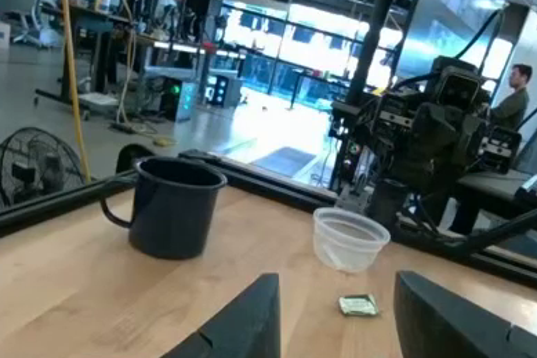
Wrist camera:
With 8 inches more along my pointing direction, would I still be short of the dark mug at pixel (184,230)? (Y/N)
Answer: Y.
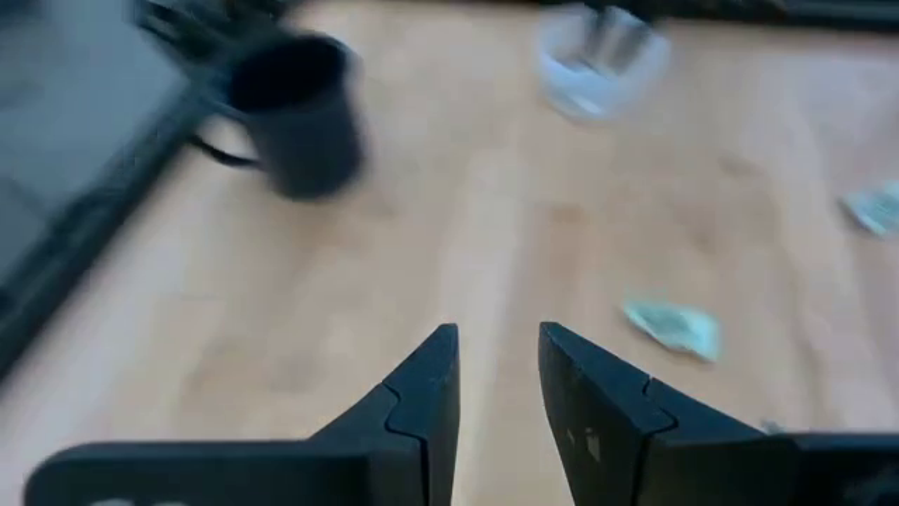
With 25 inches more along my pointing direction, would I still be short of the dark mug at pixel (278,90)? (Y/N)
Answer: N.
